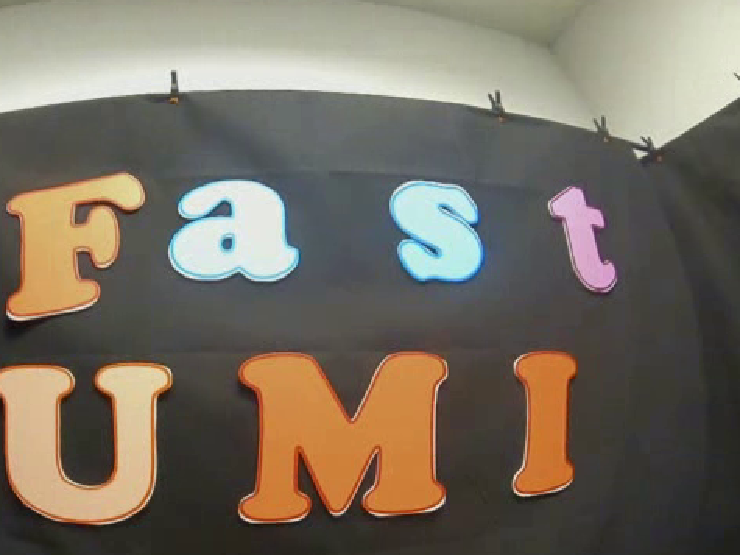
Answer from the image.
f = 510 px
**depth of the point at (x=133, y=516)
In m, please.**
0.612

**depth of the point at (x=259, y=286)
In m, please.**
0.771

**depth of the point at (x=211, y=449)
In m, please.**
0.676

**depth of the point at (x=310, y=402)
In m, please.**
0.719

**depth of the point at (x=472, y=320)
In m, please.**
0.842

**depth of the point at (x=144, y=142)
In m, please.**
0.824

